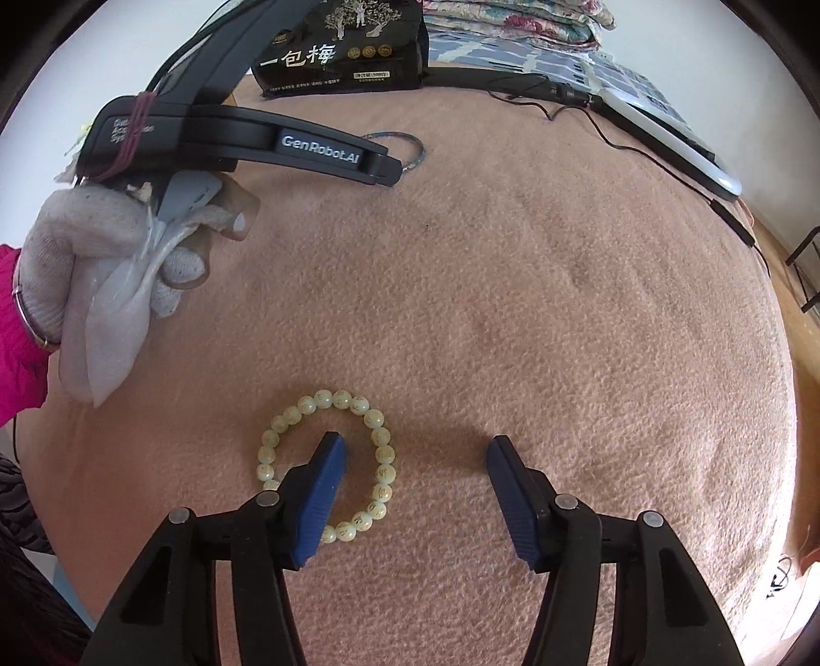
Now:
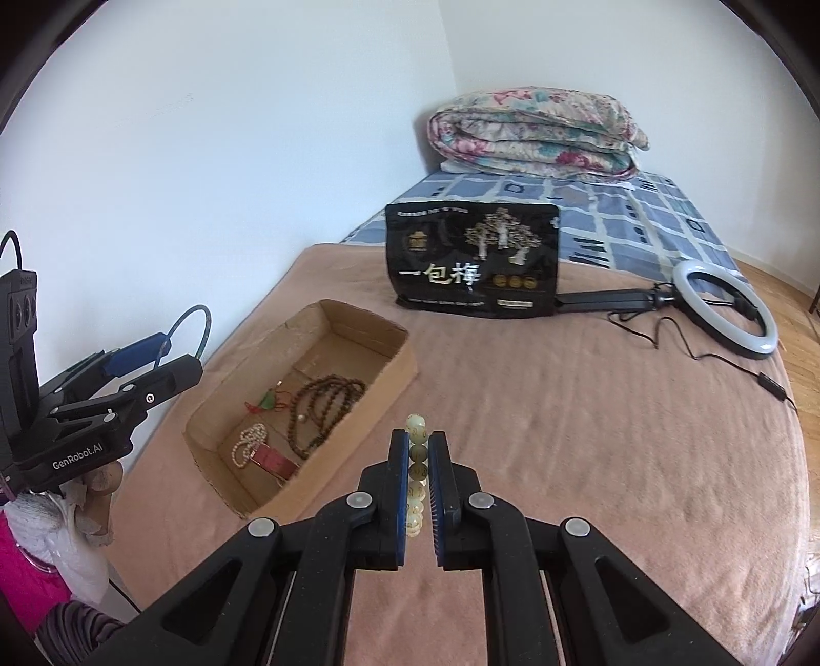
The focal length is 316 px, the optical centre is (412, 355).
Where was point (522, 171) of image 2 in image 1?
[465, 29]
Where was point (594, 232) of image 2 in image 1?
[519, 64]
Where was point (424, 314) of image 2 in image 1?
[280, 99]
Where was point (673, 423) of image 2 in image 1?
[557, 172]
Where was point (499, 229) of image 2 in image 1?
[356, 9]
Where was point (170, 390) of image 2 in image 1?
moved
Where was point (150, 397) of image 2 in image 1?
moved
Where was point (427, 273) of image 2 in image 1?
[284, 59]
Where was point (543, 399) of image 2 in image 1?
[362, 132]
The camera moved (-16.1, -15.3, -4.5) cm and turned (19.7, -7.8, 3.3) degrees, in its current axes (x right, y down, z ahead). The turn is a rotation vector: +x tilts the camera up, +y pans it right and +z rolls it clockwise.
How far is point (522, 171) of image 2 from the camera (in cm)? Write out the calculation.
Same point in image 1: (465, 29)
Lens distortion: too large to triangulate
Depth: about 88.9 cm
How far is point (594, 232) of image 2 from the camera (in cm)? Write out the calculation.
Same point in image 1: (519, 64)
Lens distortion: too large to triangulate
Depth: about 58.4 cm
